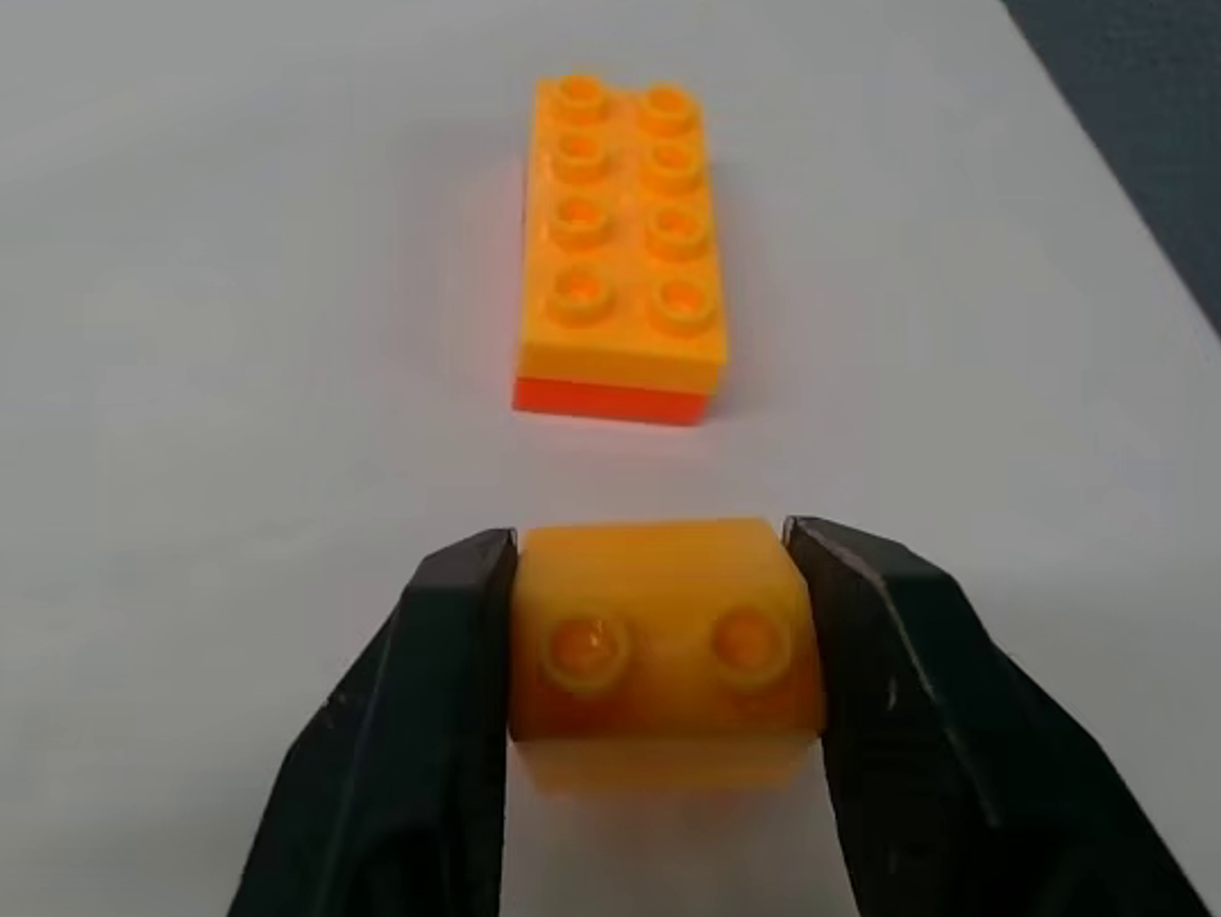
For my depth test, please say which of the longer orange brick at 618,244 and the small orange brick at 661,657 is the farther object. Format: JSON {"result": "longer orange brick"}
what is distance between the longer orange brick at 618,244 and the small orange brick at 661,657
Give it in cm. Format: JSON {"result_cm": 8.3}
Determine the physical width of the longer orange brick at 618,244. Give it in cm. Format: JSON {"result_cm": 3.2}
